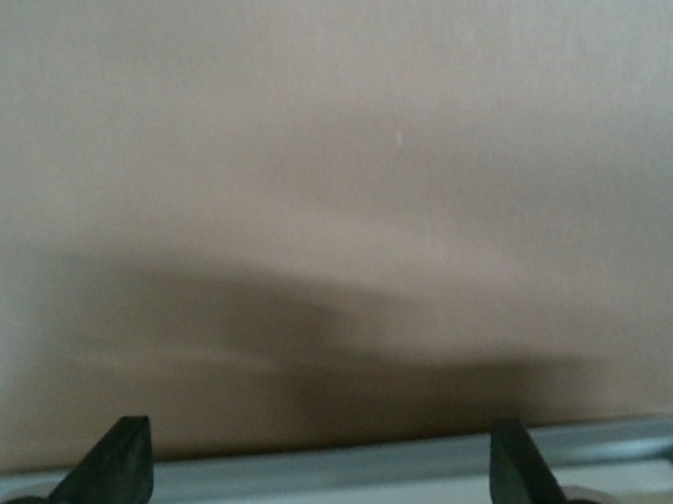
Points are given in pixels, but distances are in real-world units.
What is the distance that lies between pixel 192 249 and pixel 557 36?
0.121 metres

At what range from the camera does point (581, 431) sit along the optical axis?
0.680 ft

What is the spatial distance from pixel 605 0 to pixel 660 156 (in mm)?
50

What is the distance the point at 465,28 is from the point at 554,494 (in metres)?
0.115

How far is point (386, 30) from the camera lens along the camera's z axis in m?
0.151

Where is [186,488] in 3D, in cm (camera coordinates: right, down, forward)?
(-5.1, 8.2, 20.3)

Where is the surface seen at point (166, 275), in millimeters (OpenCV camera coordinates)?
(-53, 7, 181)

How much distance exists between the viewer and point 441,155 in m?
0.166

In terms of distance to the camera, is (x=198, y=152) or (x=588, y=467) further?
(x=588, y=467)

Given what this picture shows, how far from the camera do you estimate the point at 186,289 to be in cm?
18.3

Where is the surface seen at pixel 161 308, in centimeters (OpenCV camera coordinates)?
(-5.6, 1.8, 18.6)

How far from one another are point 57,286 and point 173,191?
50 mm

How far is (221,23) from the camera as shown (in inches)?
5.86

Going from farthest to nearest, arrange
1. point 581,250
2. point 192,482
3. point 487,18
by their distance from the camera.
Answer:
point 192,482, point 581,250, point 487,18

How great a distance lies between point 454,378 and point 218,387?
82 mm

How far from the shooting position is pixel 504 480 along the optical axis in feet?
0.452

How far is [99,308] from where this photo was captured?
18.5 cm

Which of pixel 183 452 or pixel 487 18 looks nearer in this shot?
pixel 487 18

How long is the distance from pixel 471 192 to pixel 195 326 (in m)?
0.097

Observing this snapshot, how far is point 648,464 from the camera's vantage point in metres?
0.199

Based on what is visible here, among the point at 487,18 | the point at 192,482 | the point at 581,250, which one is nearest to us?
the point at 487,18

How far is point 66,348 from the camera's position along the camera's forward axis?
0.192 m

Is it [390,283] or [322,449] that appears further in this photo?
[322,449]
